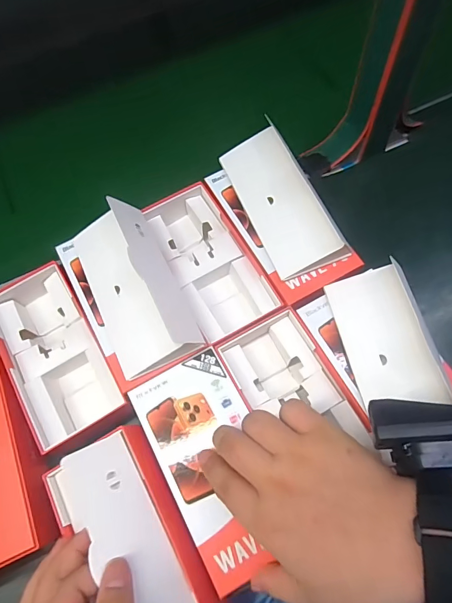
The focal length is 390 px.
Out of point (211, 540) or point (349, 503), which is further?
point (211, 540)

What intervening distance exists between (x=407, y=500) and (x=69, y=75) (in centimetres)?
170.9

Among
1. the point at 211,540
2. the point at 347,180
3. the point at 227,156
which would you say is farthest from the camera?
the point at 347,180

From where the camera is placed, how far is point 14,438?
358mm

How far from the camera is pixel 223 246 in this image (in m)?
0.429

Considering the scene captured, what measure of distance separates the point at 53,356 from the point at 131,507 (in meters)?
0.173

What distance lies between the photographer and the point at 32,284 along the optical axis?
1.485 ft

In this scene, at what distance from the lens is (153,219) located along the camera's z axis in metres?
0.446

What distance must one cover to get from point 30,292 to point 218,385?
253 millimetres

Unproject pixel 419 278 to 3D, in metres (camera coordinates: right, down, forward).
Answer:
(0.220, -0.026, 0.444)

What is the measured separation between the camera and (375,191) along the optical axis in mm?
511

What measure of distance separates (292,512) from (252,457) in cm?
4.4

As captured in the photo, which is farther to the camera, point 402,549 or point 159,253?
point 159,253

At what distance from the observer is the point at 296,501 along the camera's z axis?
25.1 centimetres

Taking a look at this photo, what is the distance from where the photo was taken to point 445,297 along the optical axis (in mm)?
438

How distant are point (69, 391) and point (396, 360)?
0.330 m

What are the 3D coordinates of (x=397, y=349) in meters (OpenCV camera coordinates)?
(0.149, 0.042, 0.342)

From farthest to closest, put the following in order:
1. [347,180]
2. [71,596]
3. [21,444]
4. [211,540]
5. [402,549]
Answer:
[347,180], [21,444], [211,540], [71,596], [402,549]

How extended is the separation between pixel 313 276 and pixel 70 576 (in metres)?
0.317

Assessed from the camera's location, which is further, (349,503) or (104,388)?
(104,388)

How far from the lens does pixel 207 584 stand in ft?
0.990

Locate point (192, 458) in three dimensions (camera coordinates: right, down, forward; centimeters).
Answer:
(-2.8, 13.4, 33.7)

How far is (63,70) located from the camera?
1469mm
